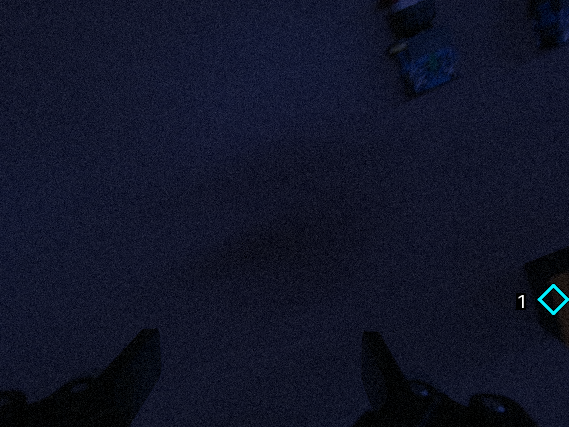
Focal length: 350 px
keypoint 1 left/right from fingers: Right 25 centimeters.
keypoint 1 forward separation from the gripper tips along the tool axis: 13 centimeters.
